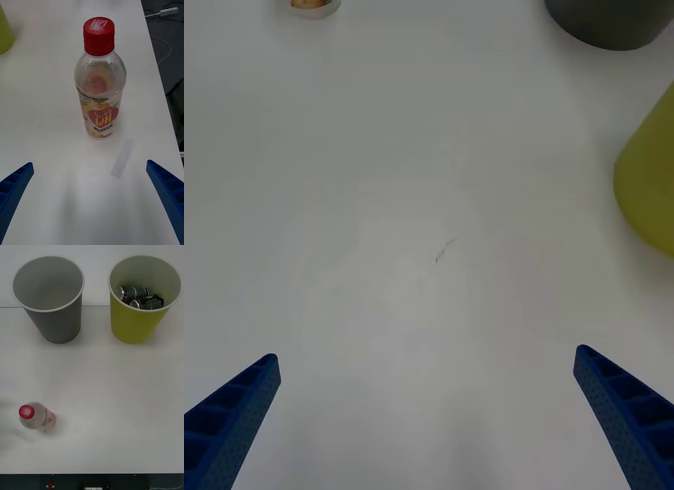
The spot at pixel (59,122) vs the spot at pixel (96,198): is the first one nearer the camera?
no

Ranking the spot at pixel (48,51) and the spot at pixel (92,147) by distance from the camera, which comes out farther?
the spot at pixel (48,51)

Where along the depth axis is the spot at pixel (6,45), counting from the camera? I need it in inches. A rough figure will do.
18 inches

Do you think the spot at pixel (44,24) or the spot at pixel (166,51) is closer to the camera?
the spot at pixel (44,24)

